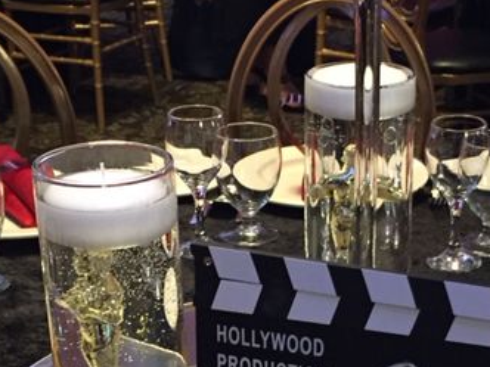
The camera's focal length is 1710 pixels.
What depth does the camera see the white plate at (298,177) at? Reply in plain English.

It's 1.61 m away.

